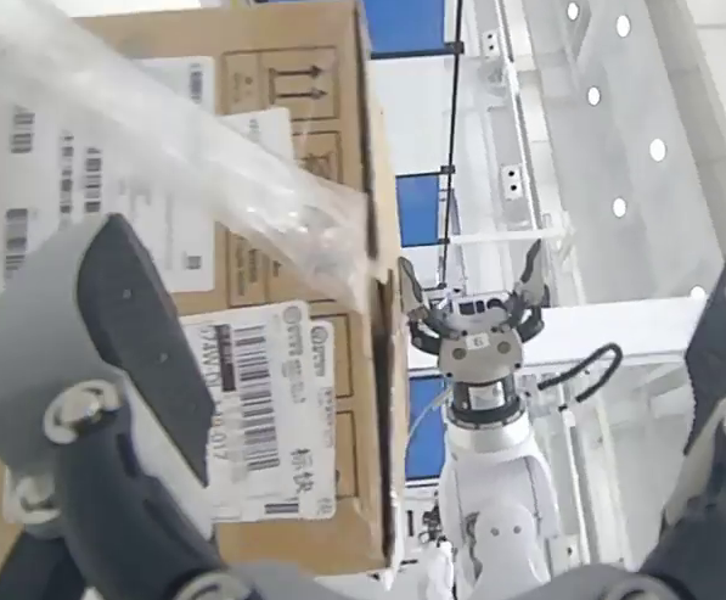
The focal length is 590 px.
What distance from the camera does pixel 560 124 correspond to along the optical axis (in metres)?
6.555

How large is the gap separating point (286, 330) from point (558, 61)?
7384 millimetres

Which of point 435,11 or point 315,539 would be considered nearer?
point 315,539

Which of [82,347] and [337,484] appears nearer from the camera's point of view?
[82,347]

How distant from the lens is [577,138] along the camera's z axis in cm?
649.9

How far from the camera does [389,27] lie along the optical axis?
309.8 centimetres

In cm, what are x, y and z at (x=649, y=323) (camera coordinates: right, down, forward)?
(266.4, 23.1, 521.4)

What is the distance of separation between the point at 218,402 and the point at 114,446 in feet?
0.560

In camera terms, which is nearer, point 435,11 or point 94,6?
point 94,6

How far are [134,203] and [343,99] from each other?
97mm

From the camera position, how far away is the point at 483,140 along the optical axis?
6.499 metres

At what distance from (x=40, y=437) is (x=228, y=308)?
0.540ft

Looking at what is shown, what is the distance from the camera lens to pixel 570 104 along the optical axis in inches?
258.19

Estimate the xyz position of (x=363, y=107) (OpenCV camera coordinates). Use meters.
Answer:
(0.000, -0.083, 0.245)

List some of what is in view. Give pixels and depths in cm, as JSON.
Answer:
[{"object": "box", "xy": [291, 102], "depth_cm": 24.6}]

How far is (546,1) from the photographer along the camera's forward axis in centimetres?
663.8

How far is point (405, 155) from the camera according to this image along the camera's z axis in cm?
432.8

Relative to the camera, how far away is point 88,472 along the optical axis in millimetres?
76
